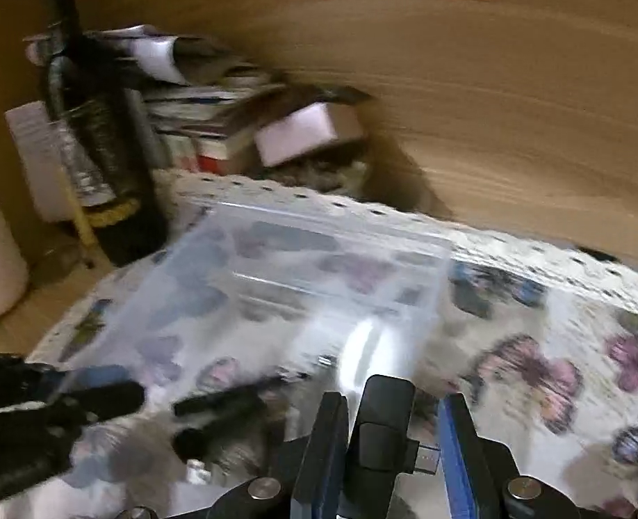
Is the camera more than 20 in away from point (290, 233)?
No
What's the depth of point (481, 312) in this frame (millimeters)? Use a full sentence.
The camera sees point (481, 312) at a depth of 282 mm.
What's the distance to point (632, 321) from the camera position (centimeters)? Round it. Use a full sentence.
The depth of point (632, 321) is 25 cm.
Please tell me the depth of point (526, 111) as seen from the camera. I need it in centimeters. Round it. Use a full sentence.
The camera sees point (526, 111) at a depth of 31 cm.
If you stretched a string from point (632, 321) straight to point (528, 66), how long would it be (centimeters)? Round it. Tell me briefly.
Straight-line distance, point (632, 321) to point (528, 66): 21 cm.
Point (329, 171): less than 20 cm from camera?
No
